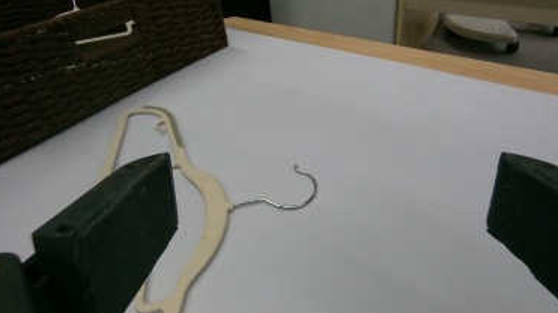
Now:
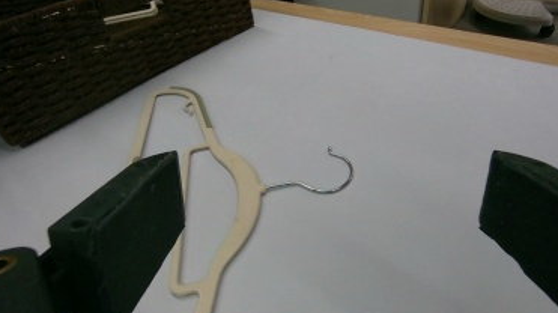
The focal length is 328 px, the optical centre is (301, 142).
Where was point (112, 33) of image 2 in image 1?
[83, 55]
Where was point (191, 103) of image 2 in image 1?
[164, 122]
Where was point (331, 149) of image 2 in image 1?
[297, 166]
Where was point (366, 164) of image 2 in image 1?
[329, 180]
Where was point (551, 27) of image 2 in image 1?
[516, 44]
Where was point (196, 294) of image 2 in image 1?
[161, 311]
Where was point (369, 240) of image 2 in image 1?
[329, 253]
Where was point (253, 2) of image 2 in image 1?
[228, 22]
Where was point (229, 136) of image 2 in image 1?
[199, 154]
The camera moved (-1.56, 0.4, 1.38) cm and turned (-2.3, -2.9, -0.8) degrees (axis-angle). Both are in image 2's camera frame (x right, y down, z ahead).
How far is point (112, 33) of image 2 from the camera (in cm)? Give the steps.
In image 1: (83, 55)
Lens distortion: small
Without the rotation = (83, 55) rotated by (2.3, 2.9, 0.8) degrees = (105, 41)
Disparity in y = 41 - 33 = 8 px, too small to triangulate
Depth by eye ≈ 39.3 cm
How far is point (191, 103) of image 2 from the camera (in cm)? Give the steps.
In image 1: (164, 122)
Lens distortion: small
Without the rotation = (164, 122) rotated by (2.3, 2.9, 0.8) degrees = (183, 107)
Disparity in x = 183 - 191 = -8 px, too small to triangulate
Depth by eye ≈ 39.4 cm
